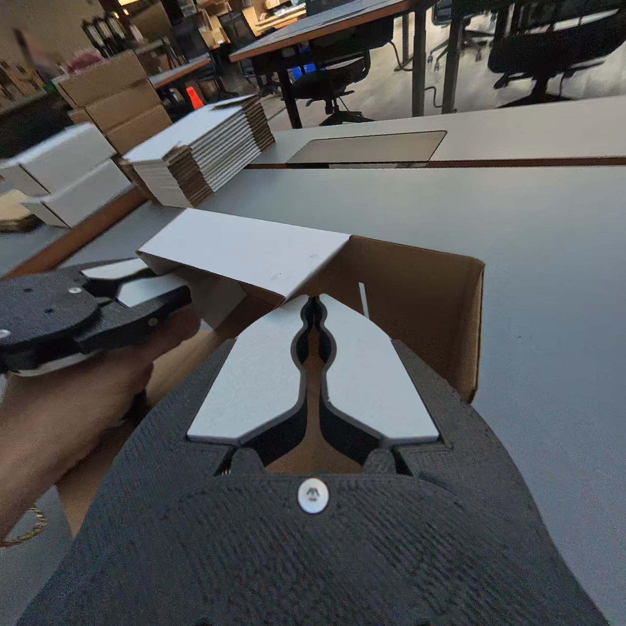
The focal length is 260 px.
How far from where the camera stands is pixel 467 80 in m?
2.446

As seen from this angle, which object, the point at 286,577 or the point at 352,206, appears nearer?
the point at 286,577

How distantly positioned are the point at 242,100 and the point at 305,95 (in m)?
1.969

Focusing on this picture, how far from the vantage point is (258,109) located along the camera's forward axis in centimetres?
52.1

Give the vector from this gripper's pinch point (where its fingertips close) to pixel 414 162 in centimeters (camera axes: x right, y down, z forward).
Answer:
(14.2, -20.3, 22.2)

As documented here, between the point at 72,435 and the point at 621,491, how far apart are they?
28.4 cm

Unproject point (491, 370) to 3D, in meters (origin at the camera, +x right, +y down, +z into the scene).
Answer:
(0.115, 0.037, 0.170)

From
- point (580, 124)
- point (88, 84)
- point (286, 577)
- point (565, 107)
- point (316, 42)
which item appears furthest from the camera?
point (316, 42)

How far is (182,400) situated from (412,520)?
61 mm

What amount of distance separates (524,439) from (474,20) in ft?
18.856

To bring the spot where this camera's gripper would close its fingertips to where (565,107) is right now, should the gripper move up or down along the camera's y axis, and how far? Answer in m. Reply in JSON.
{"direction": "up", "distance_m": 0.266}

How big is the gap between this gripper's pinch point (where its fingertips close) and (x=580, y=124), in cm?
42.4

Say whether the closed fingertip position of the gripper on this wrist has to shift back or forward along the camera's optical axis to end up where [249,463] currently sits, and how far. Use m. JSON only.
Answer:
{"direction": "back", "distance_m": 0.087}

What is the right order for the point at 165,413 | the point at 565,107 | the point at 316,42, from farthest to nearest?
the point at 316,42 > the point at 565,107 > the point at 165,413

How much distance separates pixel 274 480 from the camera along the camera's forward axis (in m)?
0.052

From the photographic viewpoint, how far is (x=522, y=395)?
0.157m

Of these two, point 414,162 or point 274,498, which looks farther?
point 414,162

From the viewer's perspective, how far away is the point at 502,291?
204mm

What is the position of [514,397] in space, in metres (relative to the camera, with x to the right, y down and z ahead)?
(0.121, 0.050, 0.157)

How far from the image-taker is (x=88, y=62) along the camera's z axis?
2883 millimetres

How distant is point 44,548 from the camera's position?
0.180 m

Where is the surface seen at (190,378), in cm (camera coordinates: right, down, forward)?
(-3.7, 2.0, 8.0)

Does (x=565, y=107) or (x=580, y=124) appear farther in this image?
(x=565, y=107)

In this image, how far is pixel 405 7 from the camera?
112.9 cm

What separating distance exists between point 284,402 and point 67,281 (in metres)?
0.182

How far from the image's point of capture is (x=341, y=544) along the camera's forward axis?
0.044m

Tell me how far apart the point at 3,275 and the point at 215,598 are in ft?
2.138
